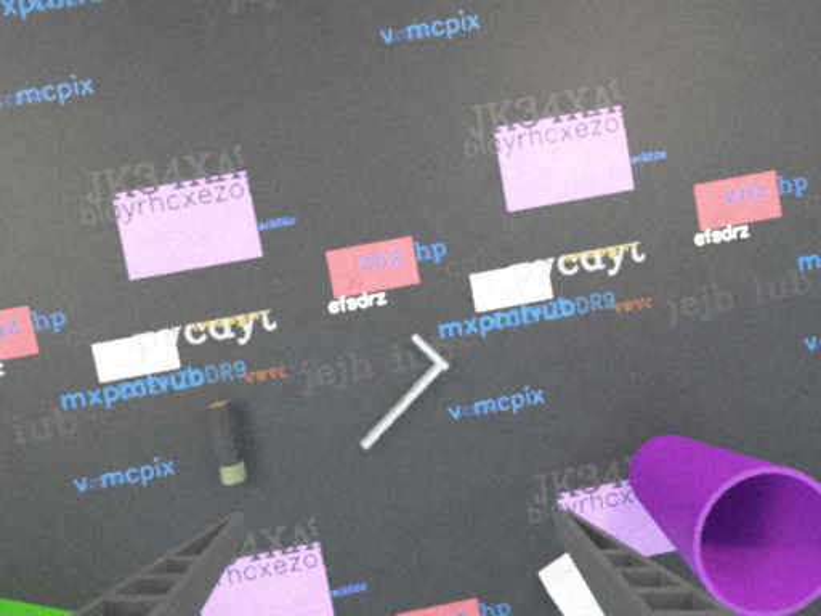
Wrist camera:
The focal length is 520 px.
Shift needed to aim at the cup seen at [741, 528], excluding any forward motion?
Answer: 204mm to the right; 73mm down
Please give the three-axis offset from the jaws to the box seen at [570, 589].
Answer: 106mm to the right; 118mm down; 171mm forward
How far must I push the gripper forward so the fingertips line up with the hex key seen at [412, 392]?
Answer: 183mm
